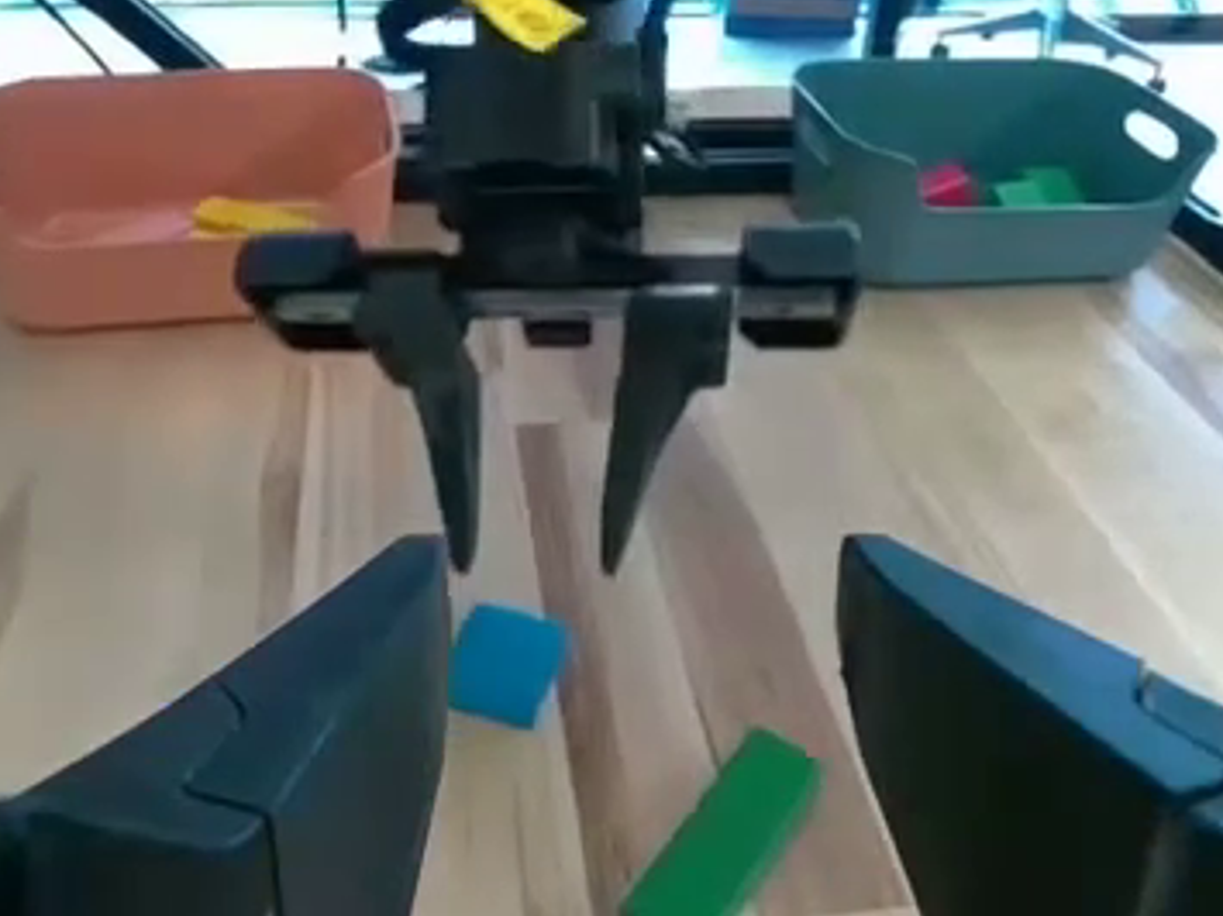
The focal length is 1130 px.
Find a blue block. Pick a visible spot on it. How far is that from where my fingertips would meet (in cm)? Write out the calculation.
Where the fingertips would meet: pixel (661, 579), depth ≈ 10.9 cm
Blue block: pixel (511, 645), depth ≈ 35.6 cm
Ahead = object depth − fingertip depth = 35.6 − 10.9 = 24.7 cm
Right of the fingertips ≈ -2.3 cm
Down from the fingertips ≈ 6.3 cm
Distance = √(ahead² + right² + down²) = √(24.7² + (-2.3)² + 6.3²) = 25.6 cm
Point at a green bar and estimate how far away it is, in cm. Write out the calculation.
Pixel: (711, 869)
Edge pixels: (681, 827), (762, 879)
Size in the image = √((762 − 681)² + (879 − 827)²) = 96 px
Real size ≈ 2.5 cm
Depth = focal length × real size / size in the image = 1130 × 2.5 / 96 = 29.4 cm
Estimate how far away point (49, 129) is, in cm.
57.2
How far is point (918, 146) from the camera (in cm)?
67.4
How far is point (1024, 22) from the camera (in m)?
3.171
